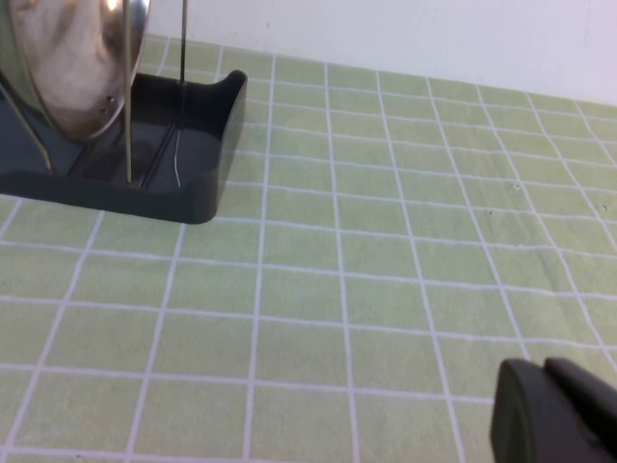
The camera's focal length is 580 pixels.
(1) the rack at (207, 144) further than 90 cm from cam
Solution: No
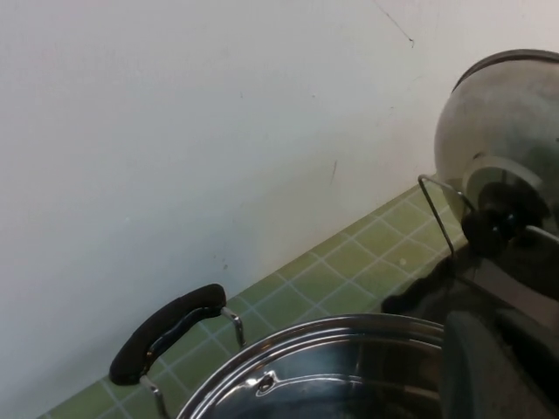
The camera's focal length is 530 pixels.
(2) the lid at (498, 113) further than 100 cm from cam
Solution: No
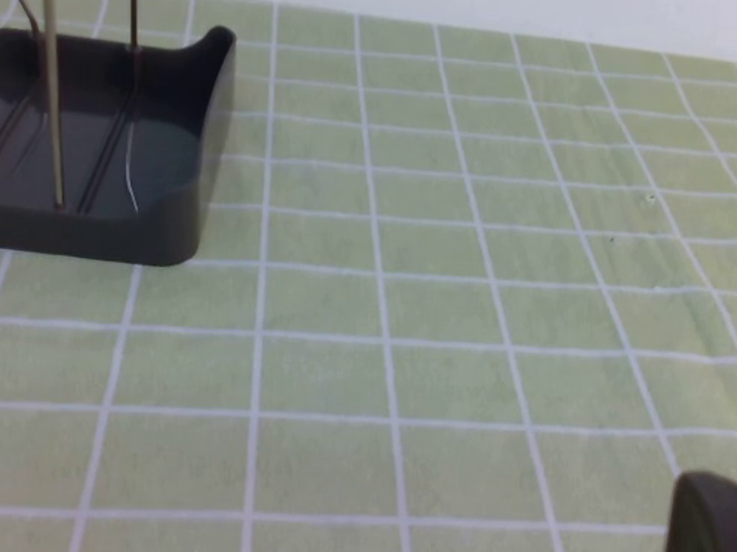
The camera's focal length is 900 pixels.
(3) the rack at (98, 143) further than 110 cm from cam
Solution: No
